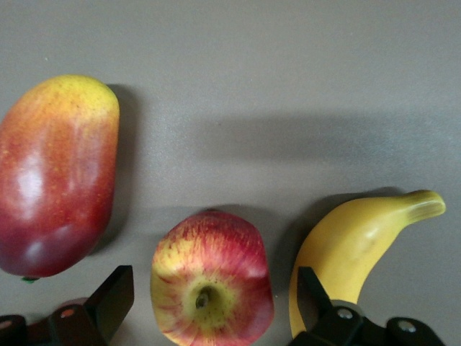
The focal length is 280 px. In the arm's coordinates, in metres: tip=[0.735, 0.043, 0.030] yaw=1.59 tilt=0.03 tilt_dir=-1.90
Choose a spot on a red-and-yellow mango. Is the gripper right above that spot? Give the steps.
Red-and-yellow mango: at (57, 174)
Spot straight below the gripper: (215, 281)
Gap right in the picture ~ -0.077 m
Gap up in the picture ~ 0.066 m
Picture right, in the arm's axes = (cos(yaw), sin(yaw)) = (cos(1.59), sin(1.59)) = (-0.019, 1.000)
Picture up, in the arm's axes = (-sin(yaw), cos(yaw)) = (-1.000, -0.019)
Move = gap right * picture right + gap up * picture up = -0.077 * (-0.019, 1.000) + 0.066 * (-1.000, -0.019) = (-0.065, -0.078) m
Target = tip + move = (0.735, 0.043) + (-0.065, -0.078) = (0.670, -0.035) m
Distance to move = sqrt((-0.065)**2 + (-0.078)**2) = 0.102 m
Lined up (within 0.02 m)? 0.102 >= 0.02, so no
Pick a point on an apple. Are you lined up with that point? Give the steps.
Apple: at (212, 282)
Spot straight below the gripper: (215, 281)
Gap right in the picture ~ 0.001 m
Gap up in the picture ~ 0.014 m
Picture right, in the arm's axes = (cos(yaw), sin(yaw)) = (cos(1.59), sin(1.59)) = (-0.019, 1.000)
Picture up, in the arm's axes = (-sin(yaw), cos(yaw)) = (-1.000, -0.019)
Move = gap right * picture right + gap up * picture up = 0.001 * (-0.019, 1.000) + 0.014 * (-1.000, -0.019) = (-0.014, 0.001) m
Target = tip + move = (0.735, 0.043) + (-0.014, 0.001) = (0.721, 0.044) m
Distance to move = sqrt((-0.014)**2 + 0.001**2) = 0.014 m
Lined up (within 0.02 m)? 0.014 < 0.02, so yes
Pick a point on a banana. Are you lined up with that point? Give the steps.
Banana: at (360, 249)
Spot straight below the gripper: (215, 281)
Gap right in the picture ~ 0.083 m
Gap up in the picture ~ 0.018 m
Picture right, in the arm's axes = (cos(yaw), sin(yaw)) = (cos(1.59), sin(1.59)) = (-0.019, 1.000)
Picture up, in the arm's axes = (-sin(yaw), cos(yaw)) = (-1.000, -0.019)
Move = gap right * picture right + gap up * picture up = 0.083 * (-0.019, 1.000) + 0.018 * (-1.000, -0.019) = (-0.020, 0.083) m
Target = tip + move = (0.735, 0.043) + (-0.020, 0.083) = (0.715, 0.126) m
Distance to move = sqrt((-0.020)**2 + 0.083**2) = 0.085 m
Lined up (within 0.02 m)? 0.085 >= 0.02, so no
